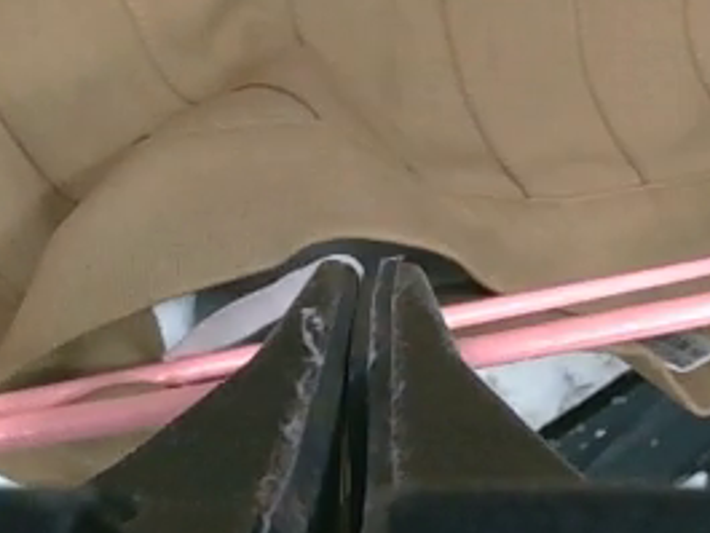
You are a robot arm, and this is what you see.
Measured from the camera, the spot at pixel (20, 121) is 29 cm away.
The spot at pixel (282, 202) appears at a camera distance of 22 cm.
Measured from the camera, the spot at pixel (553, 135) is 32 cm away.
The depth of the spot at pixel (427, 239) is 23 cm.
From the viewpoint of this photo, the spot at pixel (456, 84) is 32 cm away.
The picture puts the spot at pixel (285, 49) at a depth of 31 cm.
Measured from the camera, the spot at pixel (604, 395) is 44 cm away.
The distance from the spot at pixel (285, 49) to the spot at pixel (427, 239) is 11 cm.
